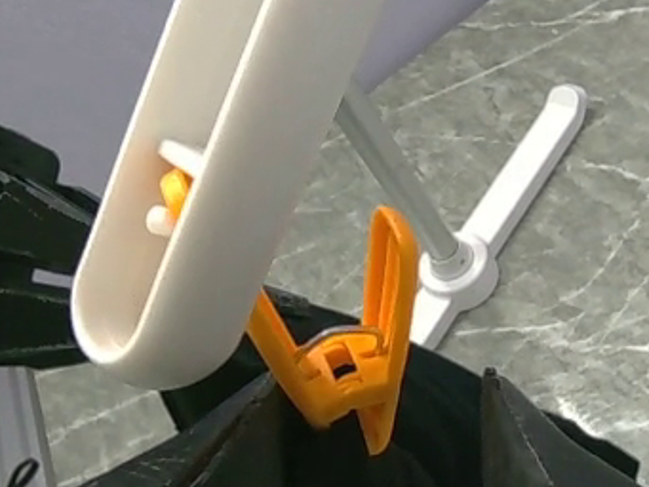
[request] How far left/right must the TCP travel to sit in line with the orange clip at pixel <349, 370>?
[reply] Left: 0.7 cm.
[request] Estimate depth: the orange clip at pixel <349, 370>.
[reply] 15.2 cm.
